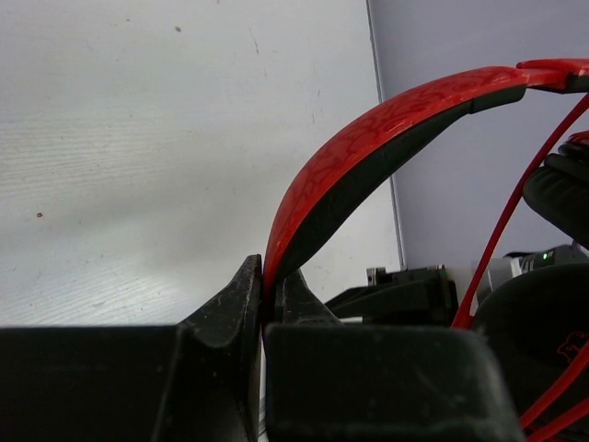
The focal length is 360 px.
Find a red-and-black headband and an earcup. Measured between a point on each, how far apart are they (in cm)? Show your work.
Red-and-black headband: pixel (368, 157), depth ≈ 9.8 cm
Earcup: pixel (552, 322), depth ≈ 15.3 cm
Gap across the image ≈ 11.0 cm
Depth gap = 15.3 − 9.8 = 5.5 cm
Straight-line distance = √(gap across the image² + depth gap²) = √(11.0² + 5.5²) = 12.3 cm
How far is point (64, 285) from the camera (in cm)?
33.5
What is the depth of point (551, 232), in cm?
59.7
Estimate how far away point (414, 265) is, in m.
0.787
